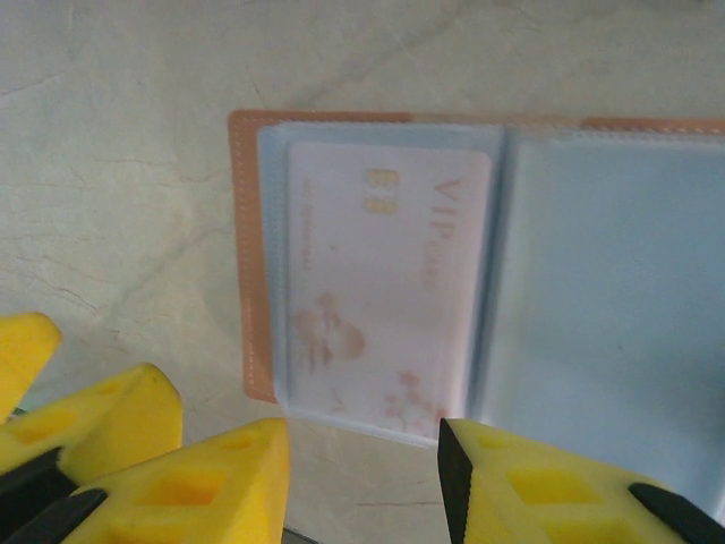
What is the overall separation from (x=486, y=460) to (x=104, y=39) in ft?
0.596

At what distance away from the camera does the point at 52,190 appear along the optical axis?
0.191m

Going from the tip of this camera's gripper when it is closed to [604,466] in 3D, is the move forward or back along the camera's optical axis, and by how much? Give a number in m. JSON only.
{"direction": "back", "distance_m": 0.025}

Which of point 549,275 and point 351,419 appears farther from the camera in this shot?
point 351,419

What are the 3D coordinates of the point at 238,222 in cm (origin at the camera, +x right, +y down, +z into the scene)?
(-4.2, -1.8, 15.7)

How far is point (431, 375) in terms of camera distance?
13.0 cm

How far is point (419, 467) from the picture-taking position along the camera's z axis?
156mm

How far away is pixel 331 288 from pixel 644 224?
83mm

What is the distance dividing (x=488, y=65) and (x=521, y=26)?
1.1cm

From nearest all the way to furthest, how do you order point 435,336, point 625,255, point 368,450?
point 625,255 → point 435,336 → point 368,450

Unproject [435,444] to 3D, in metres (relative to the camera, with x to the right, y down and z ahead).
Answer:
(0.024, 0.053, 0.137)

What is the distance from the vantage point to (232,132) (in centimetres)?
14.8

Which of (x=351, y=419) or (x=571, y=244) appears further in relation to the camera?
(x=351, y=419)

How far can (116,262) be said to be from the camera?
0.187 metres

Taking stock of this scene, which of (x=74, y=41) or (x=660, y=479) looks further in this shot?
(x=74, y=41)

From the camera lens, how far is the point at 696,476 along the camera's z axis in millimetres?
113

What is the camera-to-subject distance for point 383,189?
0.120 meters

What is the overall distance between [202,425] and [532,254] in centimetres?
15.7

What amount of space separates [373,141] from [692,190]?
75 mm

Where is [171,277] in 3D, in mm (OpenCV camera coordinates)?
(-74, 1, 177)

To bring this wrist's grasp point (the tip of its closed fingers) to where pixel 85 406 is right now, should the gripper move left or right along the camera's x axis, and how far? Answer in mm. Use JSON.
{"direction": "left", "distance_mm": 59}

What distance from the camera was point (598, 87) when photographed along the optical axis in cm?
10.6

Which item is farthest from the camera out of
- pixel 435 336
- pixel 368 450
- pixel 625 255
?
pixel 368 450

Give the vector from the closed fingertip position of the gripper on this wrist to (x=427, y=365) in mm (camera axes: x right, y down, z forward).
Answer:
(19, -8, 37)

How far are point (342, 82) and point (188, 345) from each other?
0.396 feet

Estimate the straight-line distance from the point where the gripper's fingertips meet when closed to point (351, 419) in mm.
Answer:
55

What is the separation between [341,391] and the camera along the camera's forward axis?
5.68 inches
